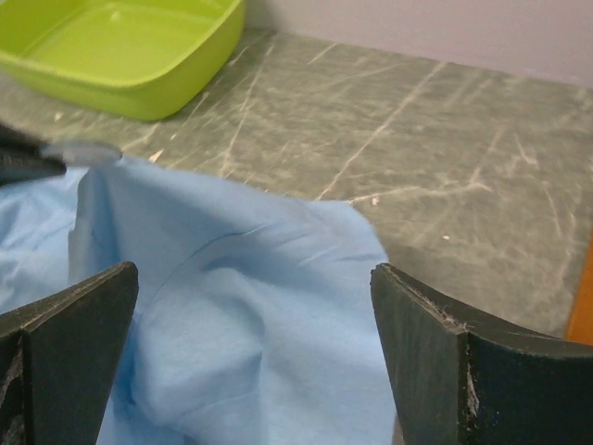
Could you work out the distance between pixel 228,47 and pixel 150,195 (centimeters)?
38.8

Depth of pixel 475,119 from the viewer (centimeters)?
47.9

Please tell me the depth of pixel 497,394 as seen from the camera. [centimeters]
7.0

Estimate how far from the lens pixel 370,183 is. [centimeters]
43.5

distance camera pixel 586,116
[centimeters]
47.3

